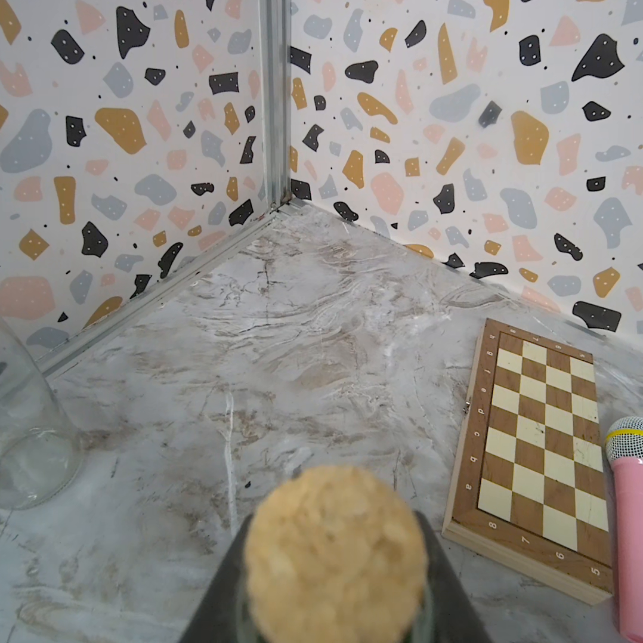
Query: Before the grasp: does the chessboard fit within a 5.8cm grip aperture? True or false?
Result: false
Query: distance from the chessboard located at (x=529, y=481) to the pink microphone located at (x=640, y=451), in centimeters? A rough figure will do. Digits only.
Result: 11
Query: What's the depth of the pink microphone in this frame, in centimeters? A rough figure will do. Digits only.
Result: 36
